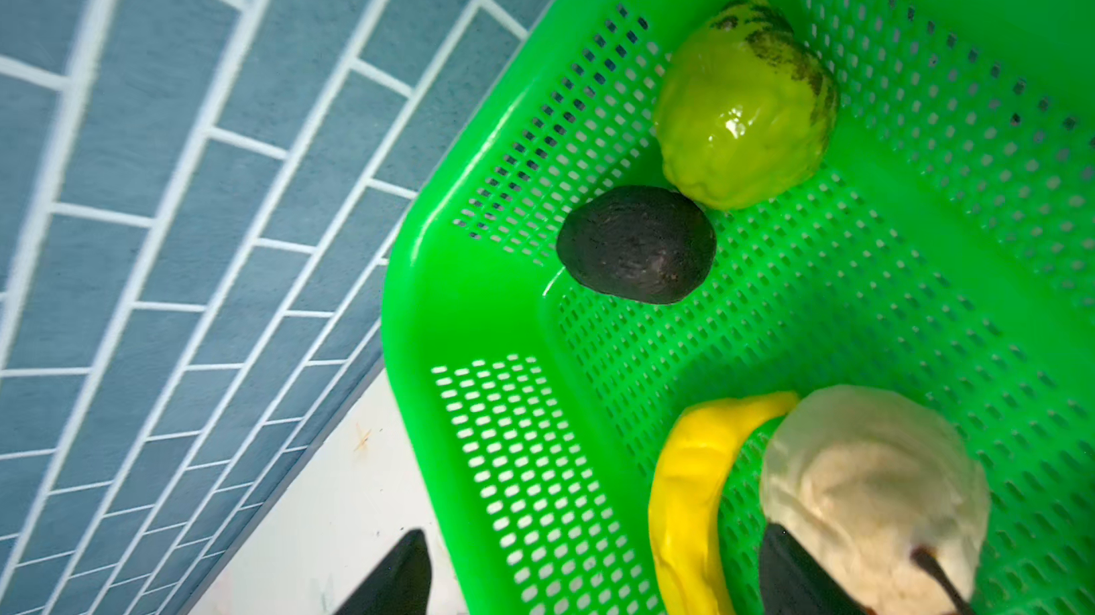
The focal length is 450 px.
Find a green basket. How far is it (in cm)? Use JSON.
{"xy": [985, 268], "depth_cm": 18.0}
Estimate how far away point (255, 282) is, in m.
0.301
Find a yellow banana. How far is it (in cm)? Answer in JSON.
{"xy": [712, 430], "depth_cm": 20.7}
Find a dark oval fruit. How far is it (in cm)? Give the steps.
Pixel: (636, 240)
Opposite edges: (563, 224), (712, 259)
Size in pixels = √((712 - 563)² + (259 - 224)²) = 153 px
Real size ≈ 7.7 cm
Distance = focal length × real size / size in pixels = 450 × 7.7 / 153 = 22.6 cm
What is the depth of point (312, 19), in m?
0.208
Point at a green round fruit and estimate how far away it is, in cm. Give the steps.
Pixel: (747, 103)
Opposite edges: (683, 44), (795, 184)
Size in pixels = √((795 - 683)² + (184 - 44)²) = 179 px
Real size ≈ 7.2 cm
Distance = focal length × real size / size in pixels = 450 × 7.2 / 179 = 18.1 cm
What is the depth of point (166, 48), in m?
0.189
